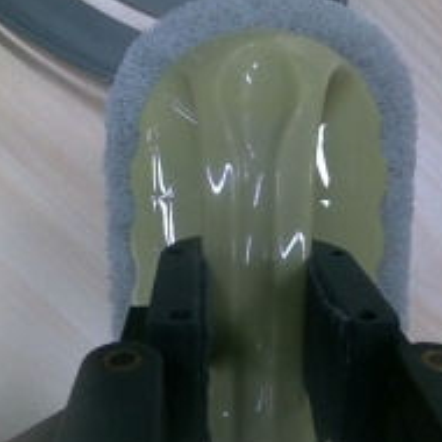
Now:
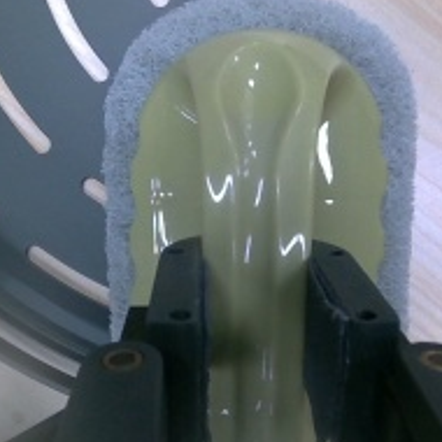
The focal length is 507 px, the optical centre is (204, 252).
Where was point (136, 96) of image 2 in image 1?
moved
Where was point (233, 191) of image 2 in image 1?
moved
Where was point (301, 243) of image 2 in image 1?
moved
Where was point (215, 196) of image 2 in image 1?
moved
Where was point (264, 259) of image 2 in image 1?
moved
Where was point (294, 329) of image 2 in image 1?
moved
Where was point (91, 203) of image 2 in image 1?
out of view
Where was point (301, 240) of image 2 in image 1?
moved
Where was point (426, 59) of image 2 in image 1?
out of view
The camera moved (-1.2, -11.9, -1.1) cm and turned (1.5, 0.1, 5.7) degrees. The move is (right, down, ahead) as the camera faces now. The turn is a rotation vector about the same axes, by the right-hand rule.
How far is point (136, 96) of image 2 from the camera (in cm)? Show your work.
Same point in image 1: it moved, so can't triangulate
Depth by eye ≈ 11.7 cm
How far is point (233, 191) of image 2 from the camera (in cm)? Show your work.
Same point in image 1: it moved, so can't triangulate
Depth by eye ≈ 9.4 cm
